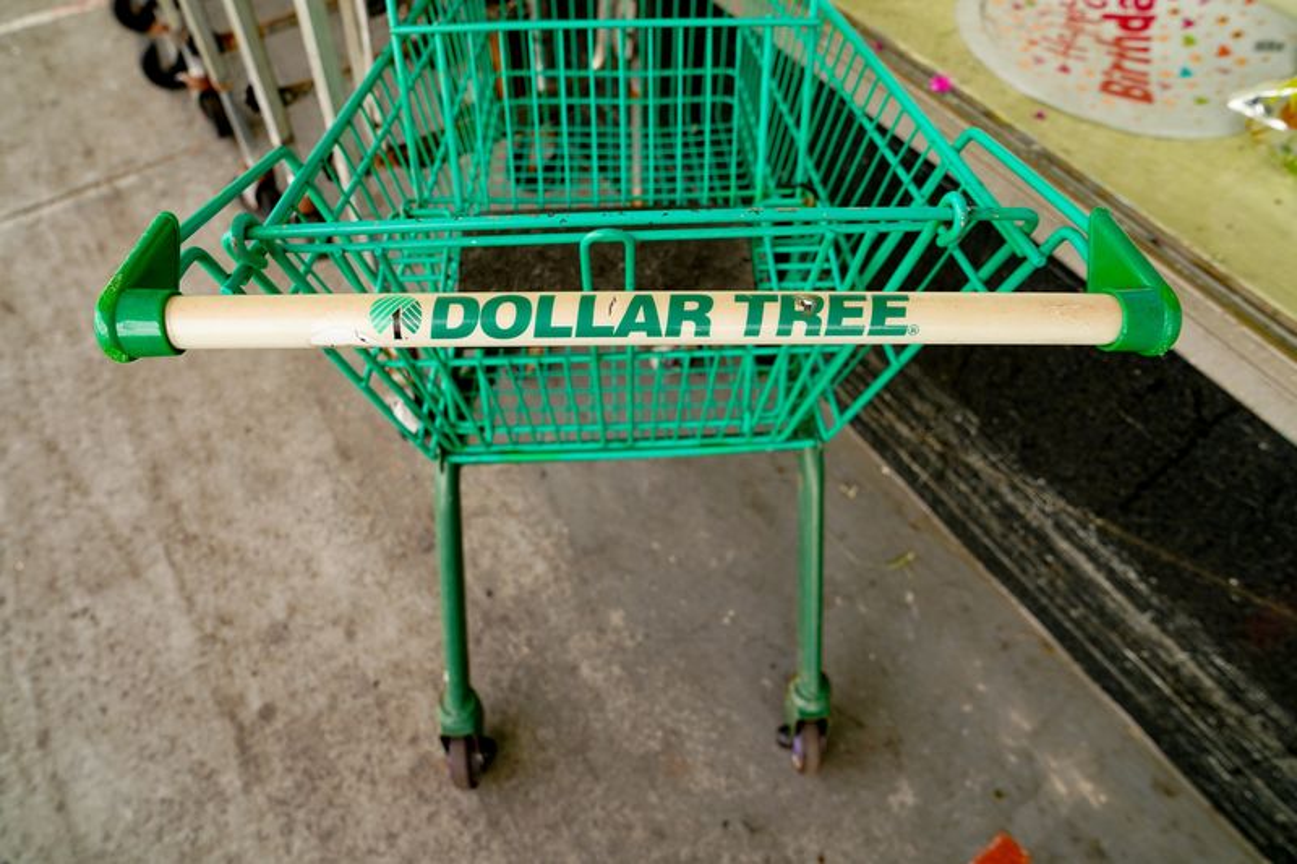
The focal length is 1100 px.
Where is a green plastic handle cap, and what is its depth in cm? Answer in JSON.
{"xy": [141, 295], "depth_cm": 56.6}
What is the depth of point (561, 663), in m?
1.131
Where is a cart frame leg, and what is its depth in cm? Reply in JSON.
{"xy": [809, 597], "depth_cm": 101.6}
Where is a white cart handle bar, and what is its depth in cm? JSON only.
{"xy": [623, 316], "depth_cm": 57.6}
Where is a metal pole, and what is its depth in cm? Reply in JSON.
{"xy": [454, 611], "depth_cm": 98.0}
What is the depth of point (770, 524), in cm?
125.0
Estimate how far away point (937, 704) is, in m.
1.120
